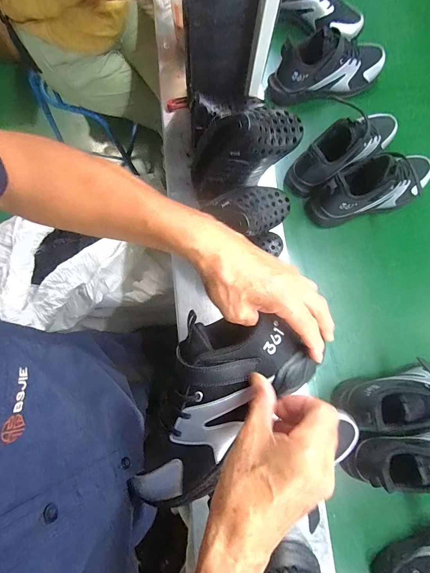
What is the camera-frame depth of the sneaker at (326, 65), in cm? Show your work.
Edges: (268, 77), (385, 59)
Actual size across the line of sight ≈ 26.2 cm
Size in the image = √((385 - 268)² + (77 - 59)²) = 118 px
Focal length ≈ 300 px
Distance = focal length · actual size / size in the image = 300 · 26.2 / 118 = 66.6 cm
